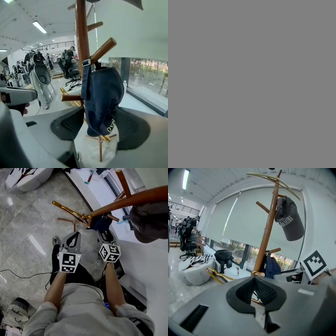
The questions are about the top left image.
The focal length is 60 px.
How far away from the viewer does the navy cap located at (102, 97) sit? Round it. Approximately 0.09 m
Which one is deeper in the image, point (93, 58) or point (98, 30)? Point (98, 30)
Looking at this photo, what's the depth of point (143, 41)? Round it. Approximately 0.26 m
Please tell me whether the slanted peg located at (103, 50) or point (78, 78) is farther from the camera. Point (78, 78)
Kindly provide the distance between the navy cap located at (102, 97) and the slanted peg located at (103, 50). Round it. Approximately 0.09 m
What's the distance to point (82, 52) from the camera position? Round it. Approximately 0.14 m
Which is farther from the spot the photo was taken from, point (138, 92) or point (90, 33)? Point (90, 33)
